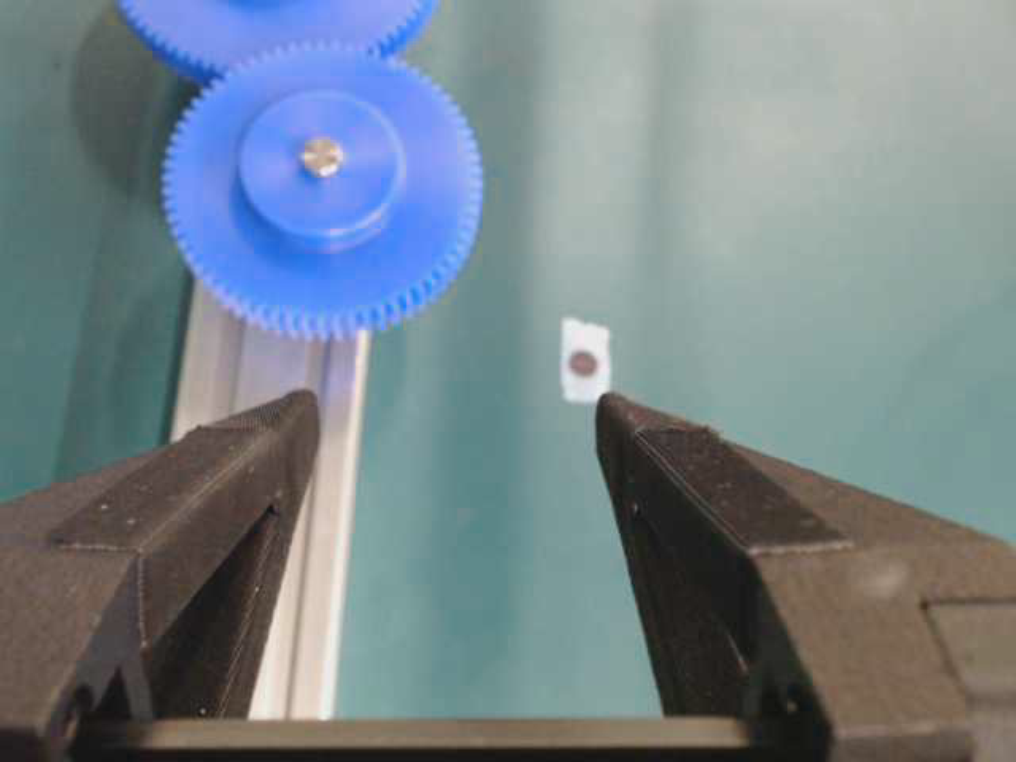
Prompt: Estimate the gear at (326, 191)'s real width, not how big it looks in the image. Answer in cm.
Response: My estimate is 9.9 centimetres.

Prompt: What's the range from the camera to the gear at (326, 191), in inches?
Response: It's roughly 12.1 inches from the lens.

